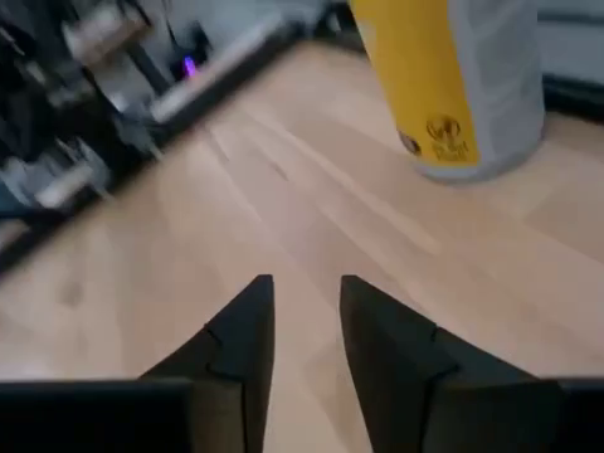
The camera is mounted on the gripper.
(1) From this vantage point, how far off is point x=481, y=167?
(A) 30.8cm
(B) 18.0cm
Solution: (A) 30.8cm
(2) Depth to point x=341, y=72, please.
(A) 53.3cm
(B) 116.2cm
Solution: (A) 53.3cm
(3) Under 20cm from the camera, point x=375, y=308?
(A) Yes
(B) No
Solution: (A) Yes
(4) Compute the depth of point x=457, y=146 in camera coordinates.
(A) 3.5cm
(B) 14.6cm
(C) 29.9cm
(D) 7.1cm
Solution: (C) 29.9cm
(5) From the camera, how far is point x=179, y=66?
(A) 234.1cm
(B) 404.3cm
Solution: (A) 234.1cm
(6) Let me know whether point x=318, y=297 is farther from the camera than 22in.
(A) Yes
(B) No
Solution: (B) No
